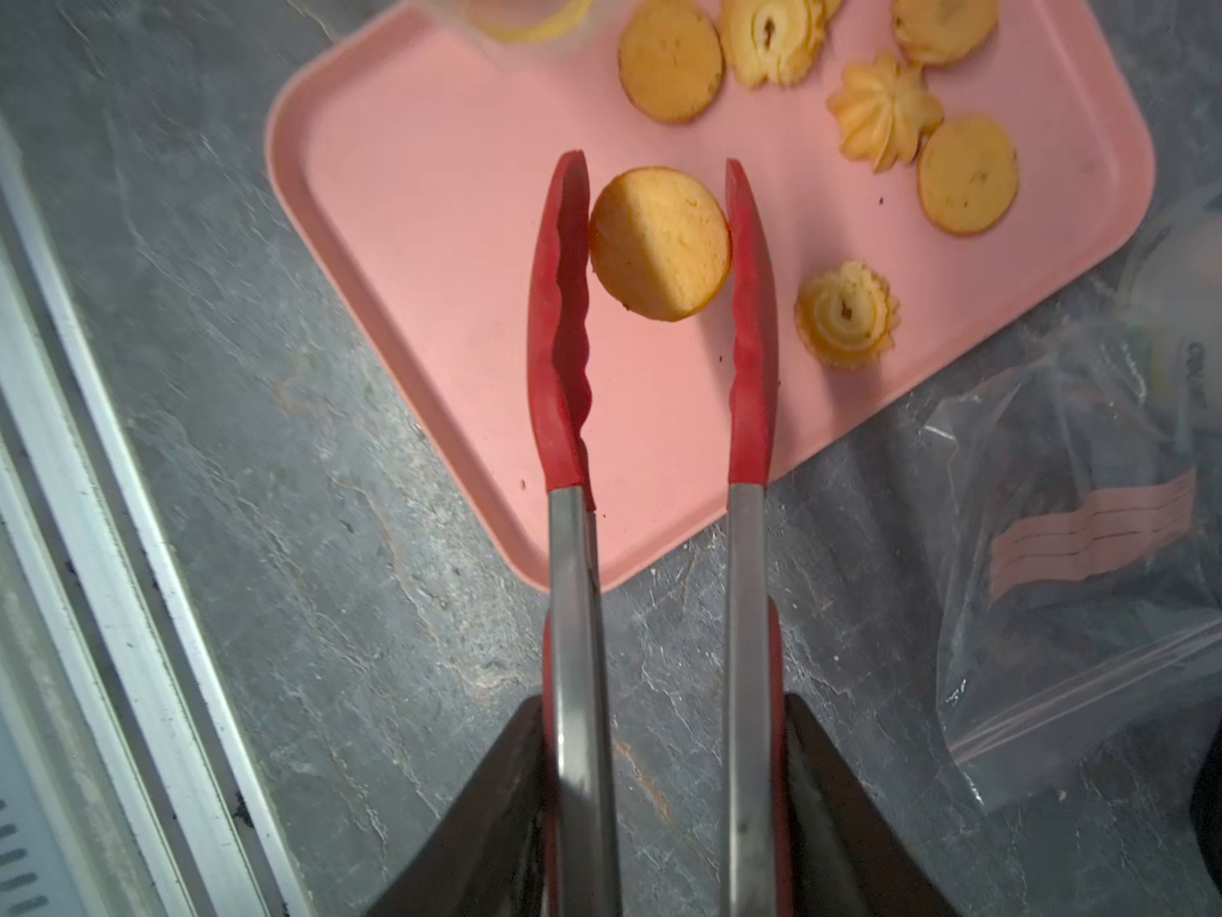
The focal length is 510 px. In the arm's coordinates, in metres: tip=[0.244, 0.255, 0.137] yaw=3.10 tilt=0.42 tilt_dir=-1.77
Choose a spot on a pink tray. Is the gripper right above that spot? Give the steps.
Pink tray: pixel (414, 141)
Going straight down, the gripper lands at: (648, 562)
Gap right in the image ≈ -0.094 m
Gap up in the image ≈ 0.157 m
Image right, in the arm's axes = (cos(yaw), sin(yaw)) = (cos(3.10), sin(3.10)) = (-0.999, 0.042)
Image up, in the arm's axes = (-sin(yaw), cos(yaw)) = (-0.042, -0.999)
Move = gap right · image right + gap up · image up = -0.094 · (-0.999, 0.042) + 0.157 · (-0.042, -0.999) = (0.087, -0.161) m
Target = tip + move = (0.244, 0.255) + (0.087, -0.161) = (0.331, 0.094) m
Length of the move = √(0.087² + (-0.161)²) = 0.183 m
Lined up (within 0.02 m)? 0.183 ≥ 0.02, so no
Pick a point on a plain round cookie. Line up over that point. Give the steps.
Plain round cookie: pixel (658, 224)
Going straight down, the gripper lands at: (648, 562)
Gap right in the image ≈ 0.001 m
Gap up in the image ≈ 0.107 m
Image right, in the arm's axes = (cos(yaw), sin(yaw)) = (cos(3.10), sin(3.10)) = (-0.999, 0.042)
Image up, in the arm's axes = (-sin(yaw), cos(yaw)) = (-0.042, -0.999)
Move = gap right · image right + gap up · image up = 0.001 · (-0.999, 0.042) + 0.107 · (-0.042, -0.999) = (-0.005, -0.107) m
Target = tip + move = (0.244, 0.255) + (-0.005, -0.107) = (0.239, 0.148) m
Length of the move = √((-0.005)² + (-0.107)²) = 0.107 m
Lined up before the move (within 0.02 m)? 0.107 ≥ 0.02, so no
